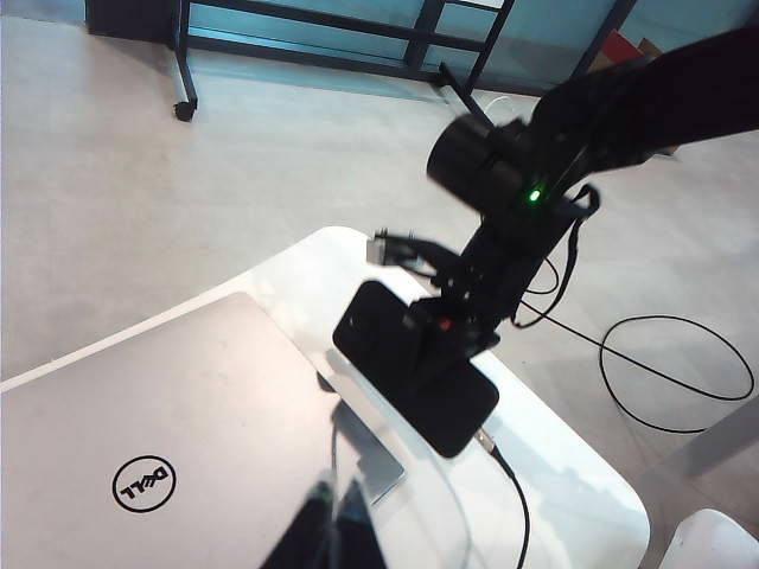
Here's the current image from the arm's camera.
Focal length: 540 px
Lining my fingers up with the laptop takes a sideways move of 15.4 centimetres to the left.
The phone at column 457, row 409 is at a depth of 45.4 centimetres.
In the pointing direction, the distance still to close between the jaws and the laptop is 24.6 centimetres.
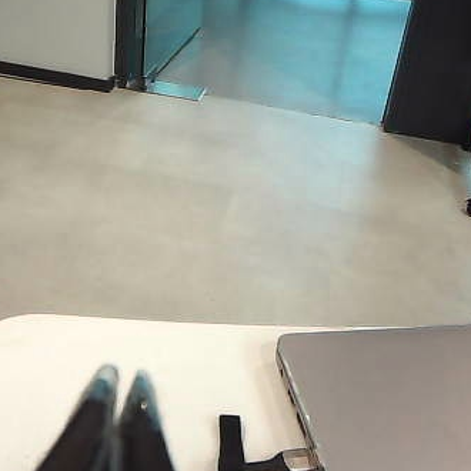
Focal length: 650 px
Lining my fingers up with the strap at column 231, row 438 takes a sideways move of 3.6 centimetres to the right.
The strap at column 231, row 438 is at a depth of 36.9 centimetres.
